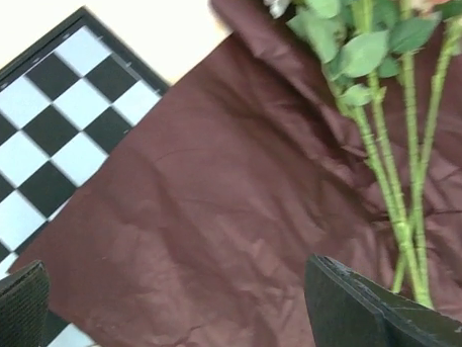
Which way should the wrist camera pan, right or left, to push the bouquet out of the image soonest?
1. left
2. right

1.

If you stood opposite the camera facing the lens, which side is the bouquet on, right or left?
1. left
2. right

1.

